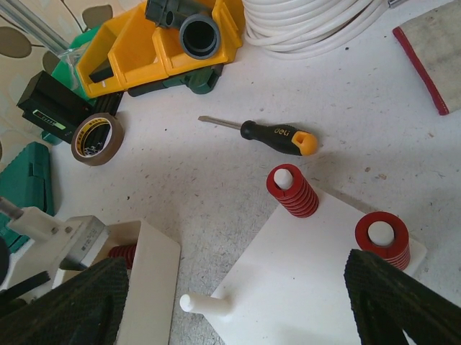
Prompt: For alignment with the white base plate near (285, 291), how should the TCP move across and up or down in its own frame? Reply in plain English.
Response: The alignment correction needed for the white base plate near (285, 291) in the gripper's own frame is 4.7 cm to the right and 12.8 cm down.

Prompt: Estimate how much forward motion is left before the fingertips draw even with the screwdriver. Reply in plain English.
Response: Estimated 20.3 cm.

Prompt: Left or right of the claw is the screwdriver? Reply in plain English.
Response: Right, I think.

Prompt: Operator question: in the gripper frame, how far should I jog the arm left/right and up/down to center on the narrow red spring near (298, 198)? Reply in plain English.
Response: Move the gripper 5.3 cm to the right and 4.8 cm down.

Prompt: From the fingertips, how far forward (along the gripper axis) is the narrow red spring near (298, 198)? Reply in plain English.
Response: 12.1 cm in the pointing direction.

